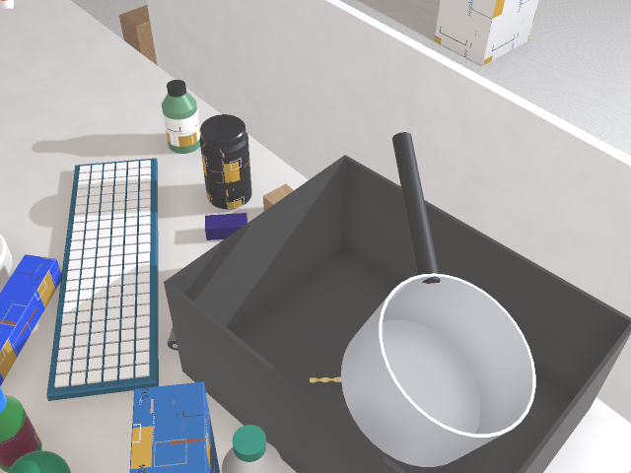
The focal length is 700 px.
Along the camera's viewing axis, the jar seen at (226, 161) is 101 cm out.
From where the picture was taken, the block seen at (223, 225) is about 103 cm away.
Looking at the bottle seen at (180, 118) and the point at (614, 326), what sits nearer the lens is the point at (614, 326).
The camera sees the pot seen at (435, 356) at a depth of 77 cm.
Of the point at (279, 268) and the point at (418, 462), the shallower in depth is the point at (418, 462).
The photo places the point at (312, 171) at a depth of 170 cm.
The camera depth at the point at (458, 222) is 83 cm.
Seen from the camera, the point at (289, 307) lies at a depth of 95 cm.
